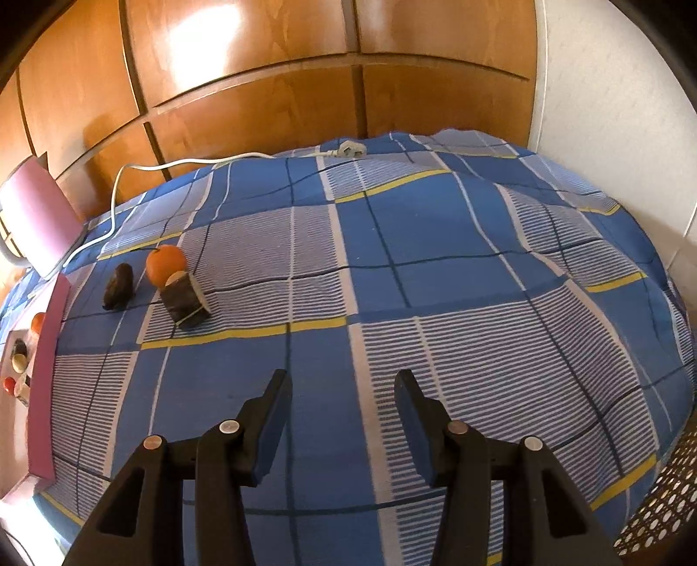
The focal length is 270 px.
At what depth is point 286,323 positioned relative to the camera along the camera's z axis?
0.17 metres

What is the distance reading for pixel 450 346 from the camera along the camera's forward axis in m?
0.15

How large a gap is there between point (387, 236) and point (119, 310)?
10.56 inches

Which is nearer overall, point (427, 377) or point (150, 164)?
point (427, 377)

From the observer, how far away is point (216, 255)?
0.23 meters

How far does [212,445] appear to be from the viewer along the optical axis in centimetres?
6.4

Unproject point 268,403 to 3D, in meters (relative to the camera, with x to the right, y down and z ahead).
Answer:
(-0.026, 0.035, 0.088)

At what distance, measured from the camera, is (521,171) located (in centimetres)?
31.2

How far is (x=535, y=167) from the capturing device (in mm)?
316

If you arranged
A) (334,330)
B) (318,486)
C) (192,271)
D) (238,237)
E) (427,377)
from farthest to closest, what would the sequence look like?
(238,237)
(192,271)
(334,330)
(427,377)
(318,486)

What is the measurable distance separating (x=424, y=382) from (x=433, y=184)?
0.639ft

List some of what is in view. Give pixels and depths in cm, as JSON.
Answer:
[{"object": "loose plug", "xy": [344, 150], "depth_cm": 32.2}]

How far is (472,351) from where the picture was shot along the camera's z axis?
0.14 meters

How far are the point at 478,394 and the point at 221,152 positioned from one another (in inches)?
20.41

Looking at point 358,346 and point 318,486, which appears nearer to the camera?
point 318,486

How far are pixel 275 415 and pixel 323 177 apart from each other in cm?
26.3

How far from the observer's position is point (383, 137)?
0.41 meters

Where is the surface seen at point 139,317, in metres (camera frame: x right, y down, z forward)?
(-0.181, 0.012, 0.188)
